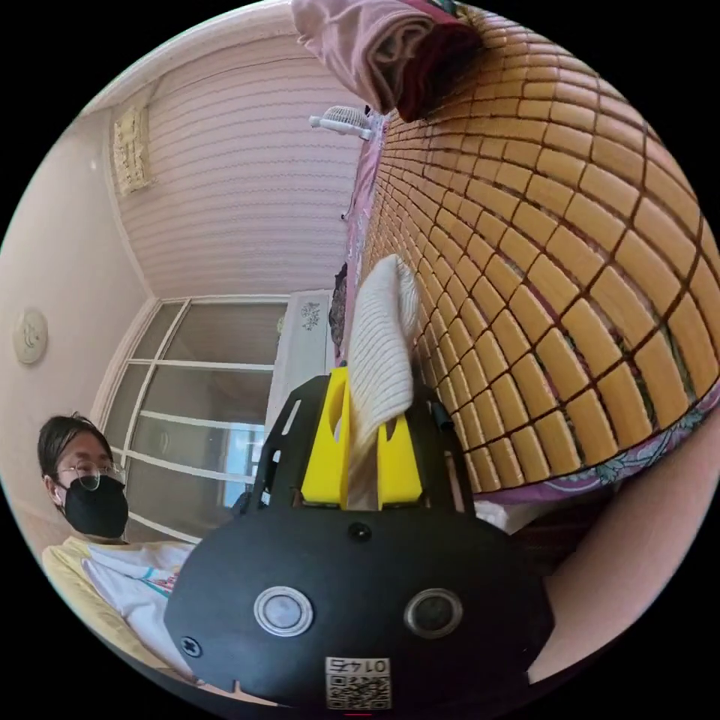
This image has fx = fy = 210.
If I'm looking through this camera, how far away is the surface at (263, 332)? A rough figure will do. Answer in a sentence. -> I'd say 1.9 meters.
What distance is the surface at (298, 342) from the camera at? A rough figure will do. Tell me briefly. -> Roughly 1.7 meters.
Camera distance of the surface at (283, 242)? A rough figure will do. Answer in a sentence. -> It's about 1.6 meters away.
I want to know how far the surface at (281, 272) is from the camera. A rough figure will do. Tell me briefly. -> 1.8 meters or so.
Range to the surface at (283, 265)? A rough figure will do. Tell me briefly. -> Approximately 1.8 meters.
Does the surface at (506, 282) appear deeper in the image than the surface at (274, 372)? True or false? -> False.
